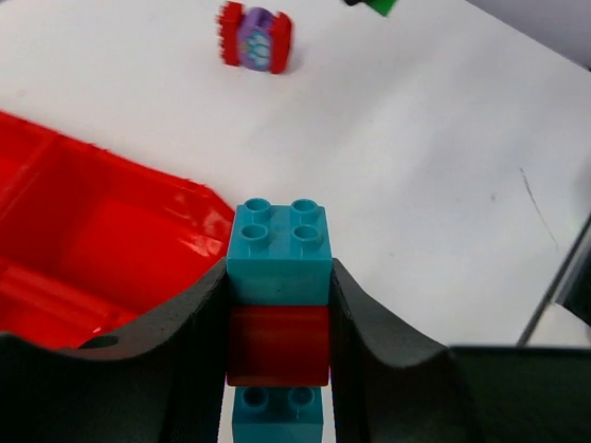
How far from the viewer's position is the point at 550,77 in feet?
1.756

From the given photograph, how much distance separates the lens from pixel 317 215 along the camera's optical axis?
0.475 ft

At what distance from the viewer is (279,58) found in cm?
46.9

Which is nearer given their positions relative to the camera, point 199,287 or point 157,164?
point 199,287

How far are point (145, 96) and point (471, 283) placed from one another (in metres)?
0.399

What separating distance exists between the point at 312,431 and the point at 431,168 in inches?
14.61

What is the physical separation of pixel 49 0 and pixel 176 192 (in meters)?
0.377

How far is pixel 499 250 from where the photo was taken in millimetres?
415

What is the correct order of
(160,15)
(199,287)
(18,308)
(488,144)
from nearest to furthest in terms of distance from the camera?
(199,287)
(18,308)
(488,144)
(160,15)

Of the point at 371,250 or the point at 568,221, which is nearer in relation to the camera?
the point at 371,250

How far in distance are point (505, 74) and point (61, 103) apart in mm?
539

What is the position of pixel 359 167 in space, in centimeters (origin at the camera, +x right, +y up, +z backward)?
(6.9, 5.8, -44.5)

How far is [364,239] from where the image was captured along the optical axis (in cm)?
40.9

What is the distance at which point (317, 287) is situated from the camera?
0.127 meters

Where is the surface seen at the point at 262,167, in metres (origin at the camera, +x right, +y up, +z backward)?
(-0.035, 0.057, -0.436)

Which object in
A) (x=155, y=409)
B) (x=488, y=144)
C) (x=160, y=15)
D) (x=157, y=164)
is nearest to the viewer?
(x=155, y=409)

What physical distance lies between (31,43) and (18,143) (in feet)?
0.640

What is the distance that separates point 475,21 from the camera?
57.2 centimetres

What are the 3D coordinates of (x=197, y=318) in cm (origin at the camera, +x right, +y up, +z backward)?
(-2.1, -2.1, -9.1)

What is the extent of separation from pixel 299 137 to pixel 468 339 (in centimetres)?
26.4

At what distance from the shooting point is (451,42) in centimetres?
54.7

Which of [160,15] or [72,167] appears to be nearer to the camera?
[72,167]

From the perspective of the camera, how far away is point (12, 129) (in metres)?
0.348
